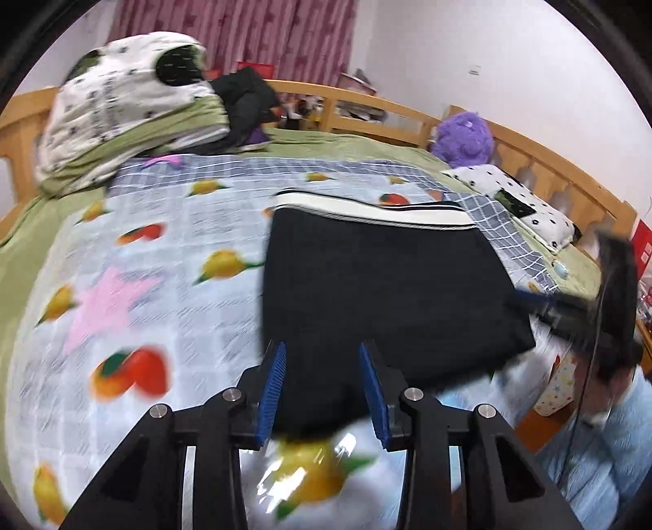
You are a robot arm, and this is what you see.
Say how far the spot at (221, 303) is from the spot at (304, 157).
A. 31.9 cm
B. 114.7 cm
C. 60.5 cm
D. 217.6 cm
C
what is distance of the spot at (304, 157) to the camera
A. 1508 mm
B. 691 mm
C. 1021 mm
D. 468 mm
B
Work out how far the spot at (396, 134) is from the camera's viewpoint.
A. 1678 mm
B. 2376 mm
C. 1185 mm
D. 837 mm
C
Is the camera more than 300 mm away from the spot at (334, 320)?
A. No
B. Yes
A
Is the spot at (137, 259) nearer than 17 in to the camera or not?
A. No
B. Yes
B
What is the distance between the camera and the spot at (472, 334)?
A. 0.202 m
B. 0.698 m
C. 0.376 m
A
